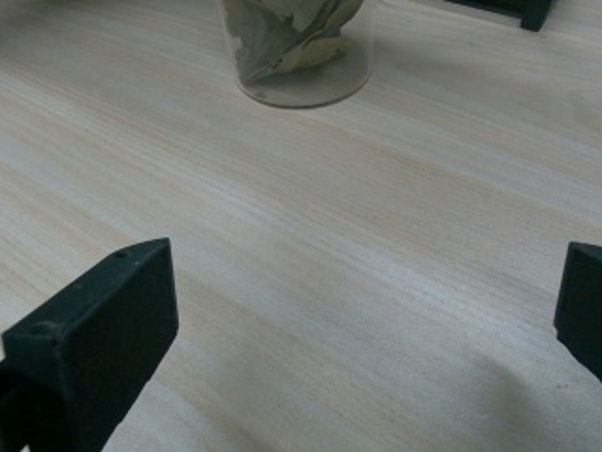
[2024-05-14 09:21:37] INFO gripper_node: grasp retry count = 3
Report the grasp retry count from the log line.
3 retries
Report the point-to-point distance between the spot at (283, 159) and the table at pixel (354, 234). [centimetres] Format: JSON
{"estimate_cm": 4.5}
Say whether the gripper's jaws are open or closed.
The gripper's jaws are open, with a wide gap between them.
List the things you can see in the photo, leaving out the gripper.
Wooden surface, clear container of dried leaves, dark object at the top edge
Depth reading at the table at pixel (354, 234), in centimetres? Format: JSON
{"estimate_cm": 13.6}
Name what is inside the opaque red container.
The container is clear, not red; it holds dried leaves.
